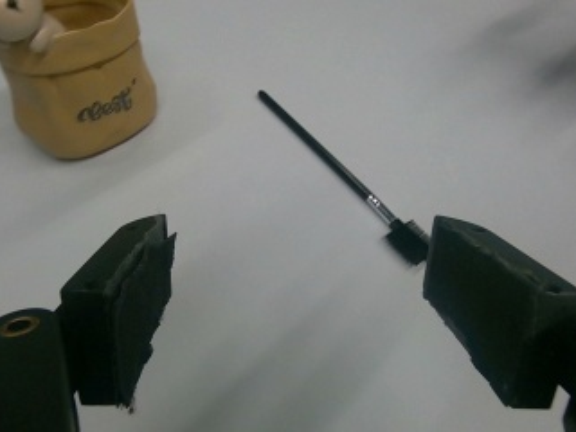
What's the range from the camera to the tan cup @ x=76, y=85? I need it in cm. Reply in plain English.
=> The estimated depth of the tan cup @ x=76, y=85 from the camera is 19.4 centimetres.
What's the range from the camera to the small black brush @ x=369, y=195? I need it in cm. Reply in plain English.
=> The estimated depth of the small black brush @ x=369, y=195 from the camera is 23.8 centimetres.
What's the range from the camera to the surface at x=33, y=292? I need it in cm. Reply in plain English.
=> The estimated depth of the surface at x=33, y=292 from the camera is 18.0 centimetres.
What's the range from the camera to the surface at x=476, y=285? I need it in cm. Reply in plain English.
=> The estimated depth of the surface at x=476, y=285 from the camera is 8.3 centimetres.
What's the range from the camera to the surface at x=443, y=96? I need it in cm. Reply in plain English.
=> The estimated depth of the surface at x=443, y=96 from the camera is 30.7 centimetres.
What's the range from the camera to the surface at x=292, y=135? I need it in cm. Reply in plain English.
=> The estimated depth of the surface at x=292, y=135 from the camera is 26.4 centimetres.
